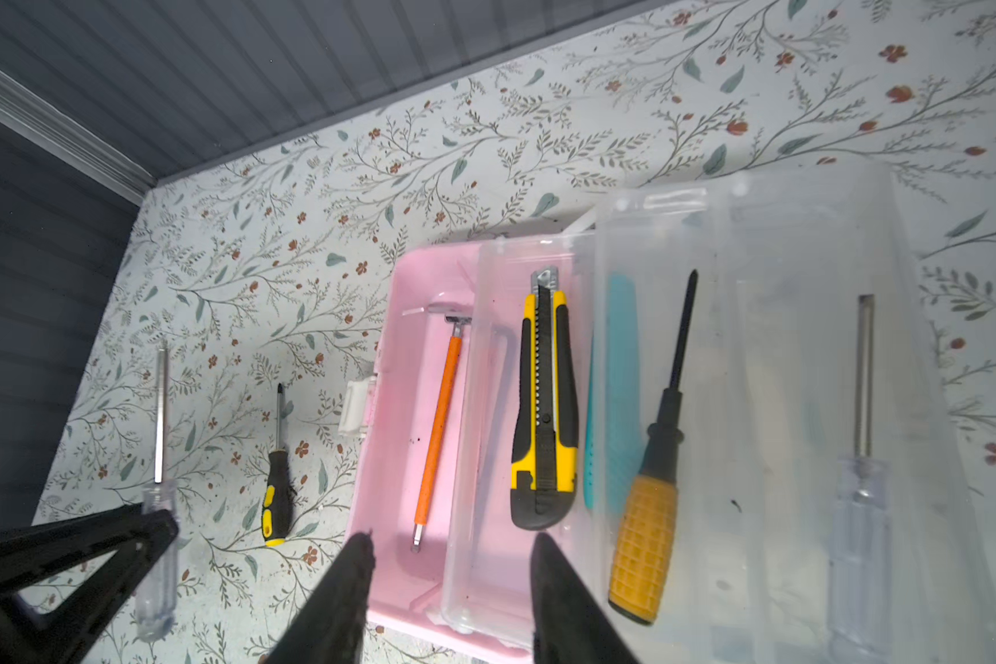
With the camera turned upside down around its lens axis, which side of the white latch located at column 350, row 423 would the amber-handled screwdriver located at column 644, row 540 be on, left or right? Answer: left
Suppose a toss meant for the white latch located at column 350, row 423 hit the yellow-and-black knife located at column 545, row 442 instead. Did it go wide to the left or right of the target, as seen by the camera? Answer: right
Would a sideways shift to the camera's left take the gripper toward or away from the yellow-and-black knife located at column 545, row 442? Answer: away from
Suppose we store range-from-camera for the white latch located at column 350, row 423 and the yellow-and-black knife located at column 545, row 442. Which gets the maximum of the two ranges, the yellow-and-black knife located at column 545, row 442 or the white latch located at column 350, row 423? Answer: the white latch
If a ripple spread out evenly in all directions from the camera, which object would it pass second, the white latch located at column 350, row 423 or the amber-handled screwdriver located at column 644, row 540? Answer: the white latch
